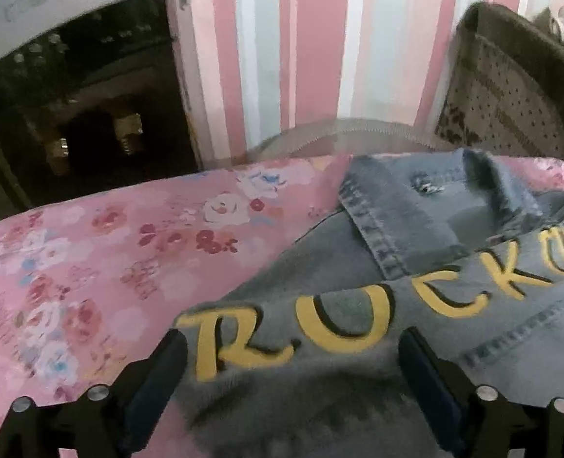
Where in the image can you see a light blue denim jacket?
(518, 365)

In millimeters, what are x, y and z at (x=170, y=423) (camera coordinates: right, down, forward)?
(-60, 101, 126)

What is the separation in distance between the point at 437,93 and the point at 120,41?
0.784m

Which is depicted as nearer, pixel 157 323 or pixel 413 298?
pixel 413 298

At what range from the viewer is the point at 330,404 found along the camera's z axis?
0.379 ft

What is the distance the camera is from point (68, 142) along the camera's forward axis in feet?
1.247

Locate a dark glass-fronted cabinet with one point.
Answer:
(71, 112)

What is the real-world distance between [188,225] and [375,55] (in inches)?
25.75

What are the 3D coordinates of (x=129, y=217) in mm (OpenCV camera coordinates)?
(-127, -12, 228)

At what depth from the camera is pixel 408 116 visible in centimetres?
76.8

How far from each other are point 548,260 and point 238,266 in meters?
0.209

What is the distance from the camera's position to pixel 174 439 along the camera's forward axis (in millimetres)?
120

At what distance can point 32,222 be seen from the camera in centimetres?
23.1

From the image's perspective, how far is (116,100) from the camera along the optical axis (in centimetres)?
34.4

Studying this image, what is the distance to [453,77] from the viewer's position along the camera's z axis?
0.665 metres

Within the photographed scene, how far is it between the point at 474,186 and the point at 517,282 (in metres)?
0.134

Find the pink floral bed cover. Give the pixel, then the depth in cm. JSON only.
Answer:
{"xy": [71, 282], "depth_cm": 18.5}

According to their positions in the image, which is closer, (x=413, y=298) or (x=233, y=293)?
(x=413, y=298)

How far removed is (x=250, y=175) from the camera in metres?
0.254

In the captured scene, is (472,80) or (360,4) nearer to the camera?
(360,4)
